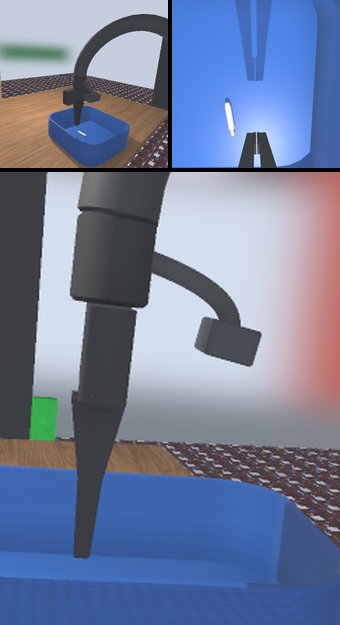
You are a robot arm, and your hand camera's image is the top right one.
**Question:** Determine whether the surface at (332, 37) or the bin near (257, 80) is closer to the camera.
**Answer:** the surface at (332, 37)

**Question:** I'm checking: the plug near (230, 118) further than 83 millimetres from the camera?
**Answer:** yes

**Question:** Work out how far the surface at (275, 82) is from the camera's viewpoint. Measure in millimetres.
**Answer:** approx. 204 millimetres

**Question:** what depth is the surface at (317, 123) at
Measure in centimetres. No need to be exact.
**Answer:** approx. 19 centimetres

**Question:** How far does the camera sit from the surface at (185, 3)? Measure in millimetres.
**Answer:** approx. 186 millimetres

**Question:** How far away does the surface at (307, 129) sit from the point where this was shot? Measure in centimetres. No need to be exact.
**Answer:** approx. 22 centimetres

